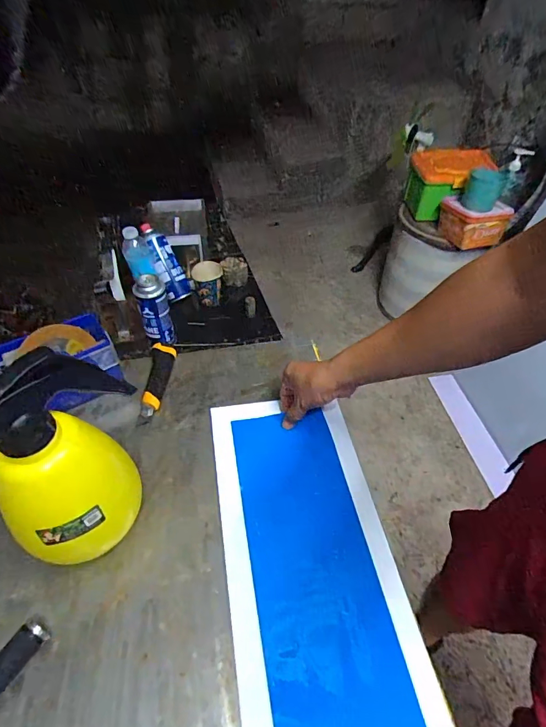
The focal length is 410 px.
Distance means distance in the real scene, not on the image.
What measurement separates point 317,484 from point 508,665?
2.995 ft

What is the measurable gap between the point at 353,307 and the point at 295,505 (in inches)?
61.05

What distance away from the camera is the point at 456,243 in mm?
1539

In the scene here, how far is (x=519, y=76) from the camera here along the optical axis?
77.26 inches

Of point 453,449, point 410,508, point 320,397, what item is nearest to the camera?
point 320,397

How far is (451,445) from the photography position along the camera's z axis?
4.862ft

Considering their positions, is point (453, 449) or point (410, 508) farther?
point (453, 449)

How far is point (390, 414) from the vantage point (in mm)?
1570

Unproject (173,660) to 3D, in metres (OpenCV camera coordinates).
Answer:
(-0.105, 0.314, 0.435)

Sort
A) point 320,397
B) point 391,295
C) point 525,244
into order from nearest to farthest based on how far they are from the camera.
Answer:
point 525,244, point 320,397, point 391,295

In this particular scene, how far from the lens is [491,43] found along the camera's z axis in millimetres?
1896

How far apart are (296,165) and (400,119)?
1.811 feet

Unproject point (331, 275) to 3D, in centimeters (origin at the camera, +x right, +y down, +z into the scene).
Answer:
(30.6, -46.0, 214.8)

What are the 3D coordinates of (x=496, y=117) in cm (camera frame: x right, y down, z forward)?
(117.9, -129.8, 217.7)

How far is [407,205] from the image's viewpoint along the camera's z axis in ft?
5.393

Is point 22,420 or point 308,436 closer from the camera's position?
point 22,420

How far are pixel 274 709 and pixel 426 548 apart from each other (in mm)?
955

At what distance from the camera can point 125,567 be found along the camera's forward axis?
50.0cm

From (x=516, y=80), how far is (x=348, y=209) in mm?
952

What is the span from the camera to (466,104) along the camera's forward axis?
207.5cm

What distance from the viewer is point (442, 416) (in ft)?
5.171

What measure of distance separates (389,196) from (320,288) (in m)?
0.689
